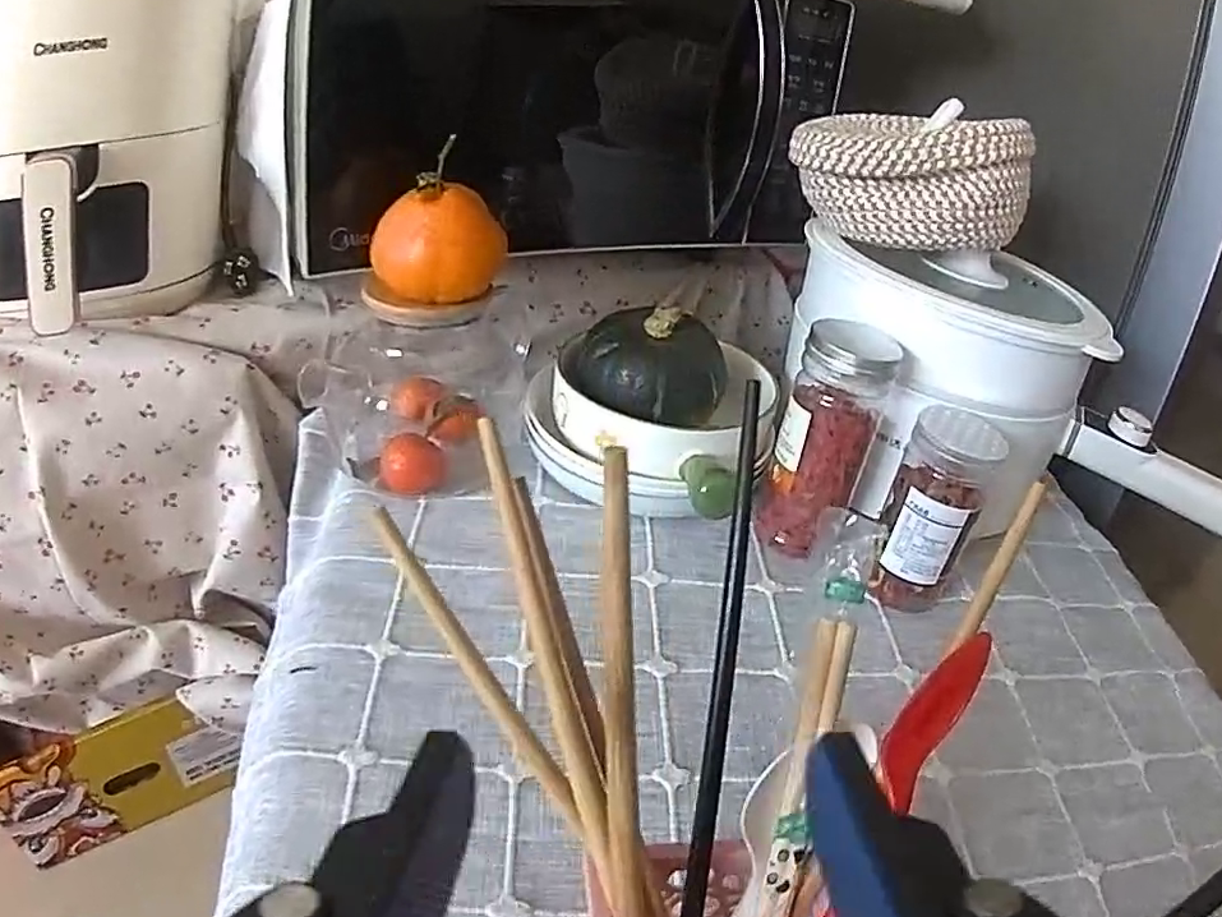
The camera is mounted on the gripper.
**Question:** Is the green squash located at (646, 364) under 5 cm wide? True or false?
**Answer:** False

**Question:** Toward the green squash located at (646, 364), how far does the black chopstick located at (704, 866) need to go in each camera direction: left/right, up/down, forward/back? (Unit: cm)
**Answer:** 1.3 cm left; 20.9 cm up; 26.5 cm forward

